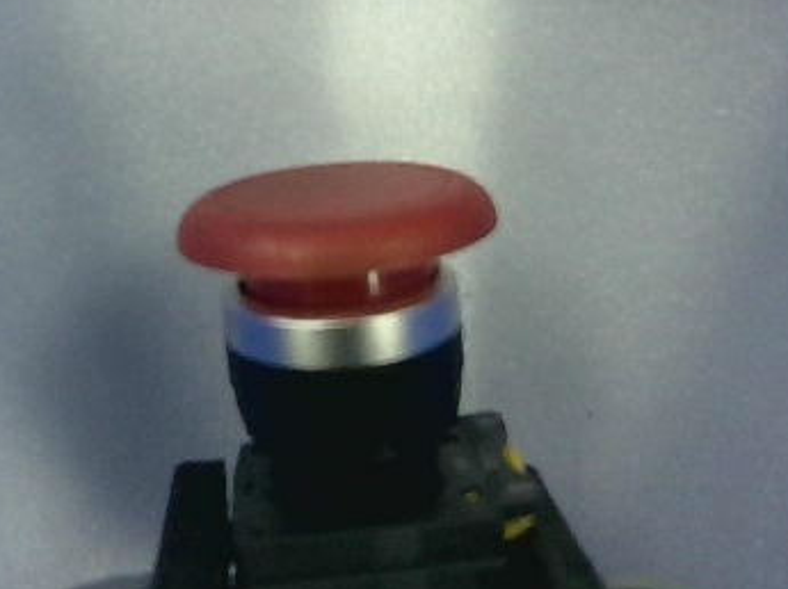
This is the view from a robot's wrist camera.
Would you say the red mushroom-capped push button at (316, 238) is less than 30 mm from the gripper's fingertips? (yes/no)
No.

